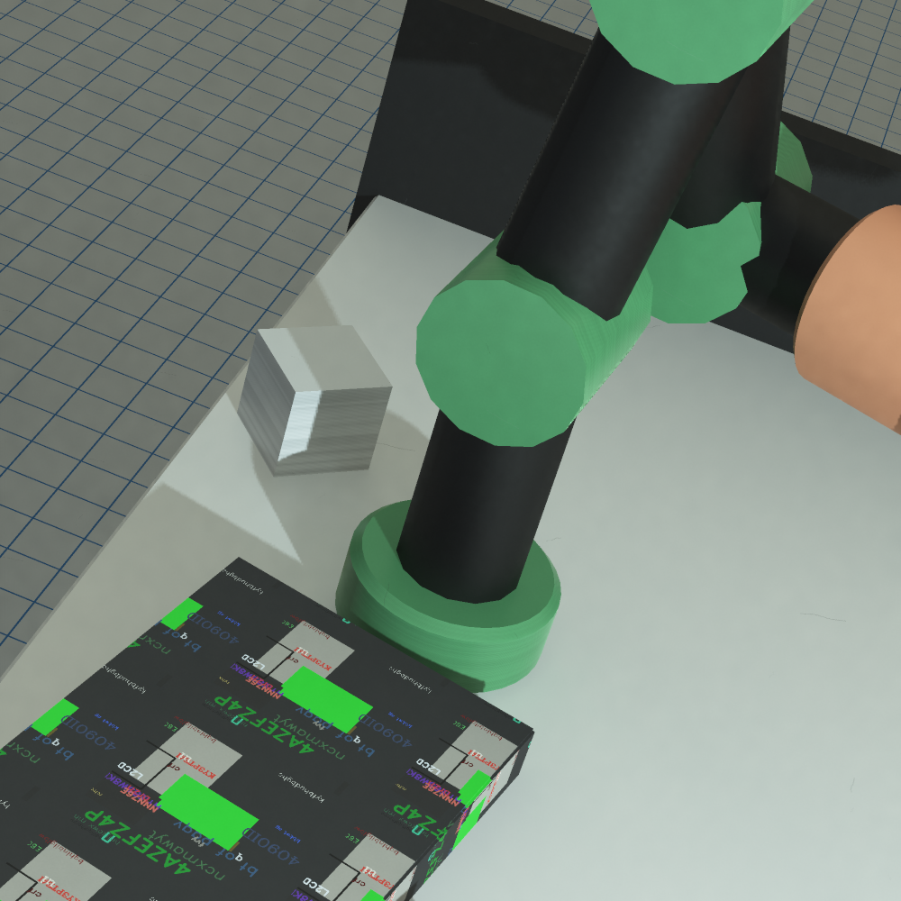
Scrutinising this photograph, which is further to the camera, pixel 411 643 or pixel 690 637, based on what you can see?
pixel 690 637

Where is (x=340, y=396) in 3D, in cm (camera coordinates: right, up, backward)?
(-4.7, 2.3, -95.1)

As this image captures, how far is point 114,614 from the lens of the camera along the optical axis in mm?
868

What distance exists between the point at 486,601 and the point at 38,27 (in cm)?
205.8

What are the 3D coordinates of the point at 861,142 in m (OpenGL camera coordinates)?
(0.205, 0.154, -1.111)

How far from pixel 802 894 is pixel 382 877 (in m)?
0.177

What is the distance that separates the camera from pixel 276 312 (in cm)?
239.2

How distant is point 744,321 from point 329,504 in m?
0.302

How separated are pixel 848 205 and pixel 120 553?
1.402 feet

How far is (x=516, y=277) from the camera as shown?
2.574ft

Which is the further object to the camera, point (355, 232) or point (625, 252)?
point (355, 232)

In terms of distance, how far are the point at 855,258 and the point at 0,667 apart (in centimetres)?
119.7

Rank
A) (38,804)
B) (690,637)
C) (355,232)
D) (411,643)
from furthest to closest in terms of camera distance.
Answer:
(355,232) → (690,637) → (411,643) → (38,804)

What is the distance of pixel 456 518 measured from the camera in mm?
851

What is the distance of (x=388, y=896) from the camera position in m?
0.755

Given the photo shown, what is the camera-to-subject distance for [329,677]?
0.834 m

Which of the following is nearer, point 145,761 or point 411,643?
point 145,761

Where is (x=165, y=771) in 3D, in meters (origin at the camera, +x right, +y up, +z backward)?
(-0.099, -0.112, -0.774)

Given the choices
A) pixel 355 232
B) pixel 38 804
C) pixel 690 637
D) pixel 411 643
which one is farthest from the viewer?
pixel 355 232

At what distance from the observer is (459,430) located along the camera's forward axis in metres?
0.834

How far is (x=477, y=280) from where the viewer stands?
785mm

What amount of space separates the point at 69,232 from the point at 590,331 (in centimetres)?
170.2

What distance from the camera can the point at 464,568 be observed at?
86.2cm
